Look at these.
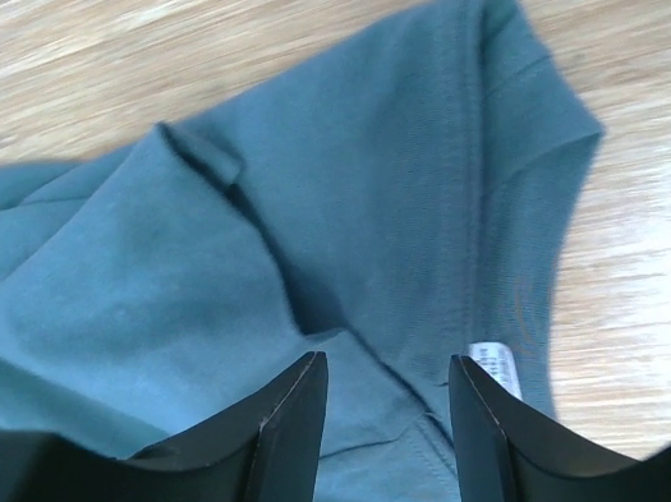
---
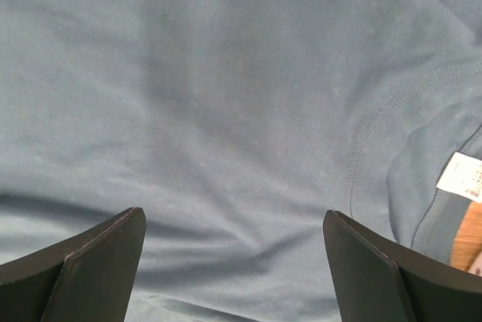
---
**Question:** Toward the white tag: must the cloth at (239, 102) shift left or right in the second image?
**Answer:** Right.

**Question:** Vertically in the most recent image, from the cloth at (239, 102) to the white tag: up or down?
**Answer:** Down.

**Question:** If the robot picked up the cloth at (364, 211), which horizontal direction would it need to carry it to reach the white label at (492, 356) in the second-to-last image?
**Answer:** Right.

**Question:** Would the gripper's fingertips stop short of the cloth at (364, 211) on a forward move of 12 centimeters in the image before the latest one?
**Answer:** No.

